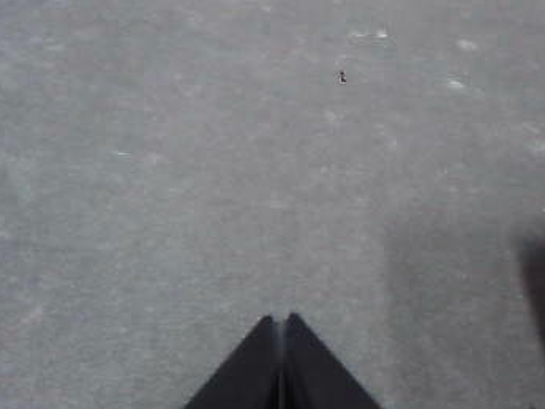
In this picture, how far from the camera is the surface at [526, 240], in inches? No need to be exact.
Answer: 14 in
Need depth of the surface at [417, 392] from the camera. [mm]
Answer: 275 mm
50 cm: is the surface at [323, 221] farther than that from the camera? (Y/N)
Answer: N
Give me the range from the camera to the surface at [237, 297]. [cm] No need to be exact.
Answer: 31 cm
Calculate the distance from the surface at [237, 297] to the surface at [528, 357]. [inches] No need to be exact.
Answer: 5 in
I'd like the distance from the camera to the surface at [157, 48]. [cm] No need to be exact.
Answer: 49 cm
